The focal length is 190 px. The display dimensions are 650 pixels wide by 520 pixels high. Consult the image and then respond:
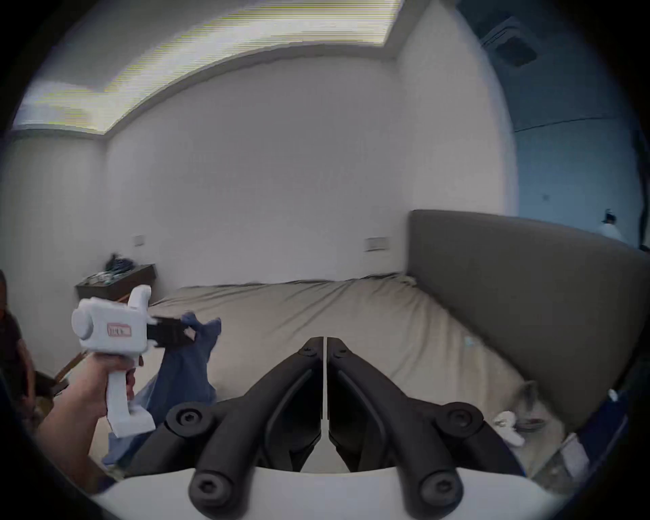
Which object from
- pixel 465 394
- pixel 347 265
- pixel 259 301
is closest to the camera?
pixel 465 394

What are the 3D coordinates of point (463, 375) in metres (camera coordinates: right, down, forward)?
(0.469, 0.387, 0.461)

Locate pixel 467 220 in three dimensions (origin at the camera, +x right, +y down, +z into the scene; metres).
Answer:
(0.636, -0.177, 0.692)

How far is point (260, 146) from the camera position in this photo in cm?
118.6

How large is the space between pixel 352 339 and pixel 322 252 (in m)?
0.760

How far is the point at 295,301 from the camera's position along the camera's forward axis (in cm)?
113.2

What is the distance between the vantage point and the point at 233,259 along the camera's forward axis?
1.390 metres

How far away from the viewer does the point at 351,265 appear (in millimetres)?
1433

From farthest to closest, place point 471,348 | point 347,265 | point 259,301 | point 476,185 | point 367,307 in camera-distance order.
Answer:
point 347,265 > point 259,301 > point 367,307 > point 476,185 > point 471,348

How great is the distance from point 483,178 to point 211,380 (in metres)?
1.353

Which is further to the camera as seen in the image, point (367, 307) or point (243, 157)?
point (243, 157)

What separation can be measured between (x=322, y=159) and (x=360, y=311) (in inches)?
40.29

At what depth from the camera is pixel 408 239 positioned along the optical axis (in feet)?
4.448

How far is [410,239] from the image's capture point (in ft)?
4.329

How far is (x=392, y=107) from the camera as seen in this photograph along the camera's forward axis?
1115mm

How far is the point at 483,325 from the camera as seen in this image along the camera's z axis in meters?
0.590

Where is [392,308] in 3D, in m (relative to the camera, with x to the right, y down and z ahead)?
(0.366, 0.259, 0.969)

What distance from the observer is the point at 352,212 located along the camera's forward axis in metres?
1.333

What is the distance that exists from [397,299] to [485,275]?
1.783ft

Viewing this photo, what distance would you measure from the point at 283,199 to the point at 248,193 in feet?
0.881

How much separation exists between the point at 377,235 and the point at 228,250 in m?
1.144

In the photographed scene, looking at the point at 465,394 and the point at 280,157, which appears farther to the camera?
the point at 280,157

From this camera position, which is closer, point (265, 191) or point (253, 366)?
point (253, 366)
